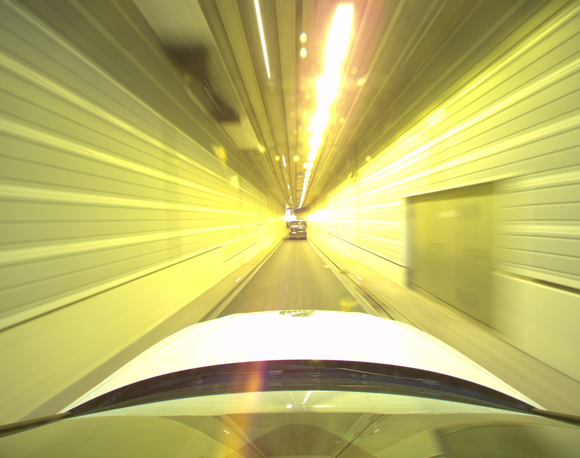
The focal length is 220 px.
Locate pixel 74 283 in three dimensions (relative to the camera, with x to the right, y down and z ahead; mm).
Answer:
(-2215, 558, 2189)

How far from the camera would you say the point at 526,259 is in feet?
8.06

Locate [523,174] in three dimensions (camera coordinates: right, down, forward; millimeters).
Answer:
(2603, -599, 2459)

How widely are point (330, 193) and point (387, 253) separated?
9.97m

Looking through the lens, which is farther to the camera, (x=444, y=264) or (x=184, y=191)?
(x=184, y=191)

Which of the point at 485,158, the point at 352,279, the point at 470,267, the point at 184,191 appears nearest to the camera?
the point at 485,158

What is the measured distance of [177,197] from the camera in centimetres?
418

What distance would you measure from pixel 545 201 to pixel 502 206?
45 cm

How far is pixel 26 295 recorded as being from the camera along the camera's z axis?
1792 millimetres

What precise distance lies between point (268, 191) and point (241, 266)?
1110 cm

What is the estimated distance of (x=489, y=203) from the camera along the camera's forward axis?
9.87ft

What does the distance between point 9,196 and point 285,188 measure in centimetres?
1716

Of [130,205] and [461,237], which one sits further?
[461,237]

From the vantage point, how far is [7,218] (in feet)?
5.60

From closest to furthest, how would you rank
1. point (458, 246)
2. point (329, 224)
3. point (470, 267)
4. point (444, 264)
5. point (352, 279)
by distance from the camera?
point (470, 267) < point (458, 246) < point (444, 264) < point (352, 279) < point (329, 224)

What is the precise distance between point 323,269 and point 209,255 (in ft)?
13.9

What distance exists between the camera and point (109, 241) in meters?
2.62

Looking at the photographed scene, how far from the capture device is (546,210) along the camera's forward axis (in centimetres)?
224

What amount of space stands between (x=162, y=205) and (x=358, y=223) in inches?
283

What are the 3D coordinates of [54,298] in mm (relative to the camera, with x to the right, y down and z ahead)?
(-2218, 651, 2010)

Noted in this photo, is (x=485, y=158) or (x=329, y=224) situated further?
(x=329, y=224)

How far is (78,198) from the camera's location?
2.26m

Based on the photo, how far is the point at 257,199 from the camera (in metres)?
13.1
